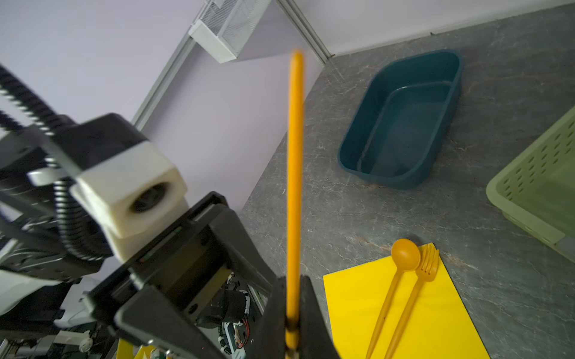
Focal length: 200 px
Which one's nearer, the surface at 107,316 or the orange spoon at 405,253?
the surface at 107,316
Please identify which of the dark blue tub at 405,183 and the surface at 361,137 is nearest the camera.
the dark blue tub at 405,183
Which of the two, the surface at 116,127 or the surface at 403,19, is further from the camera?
the surface at 403,19
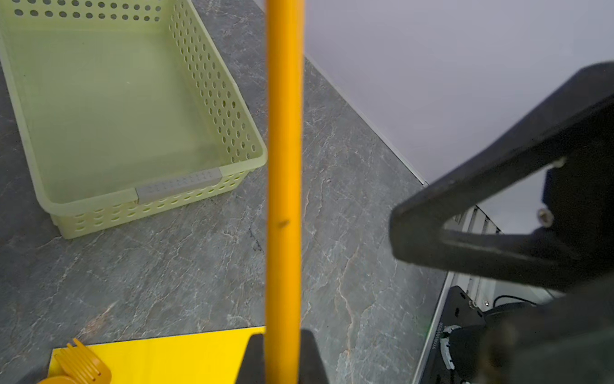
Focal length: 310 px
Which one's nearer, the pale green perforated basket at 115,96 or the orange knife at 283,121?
the orange knife
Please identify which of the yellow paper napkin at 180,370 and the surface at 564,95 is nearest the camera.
the surface at 564,95
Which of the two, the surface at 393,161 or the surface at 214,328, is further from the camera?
the surface at 393,161
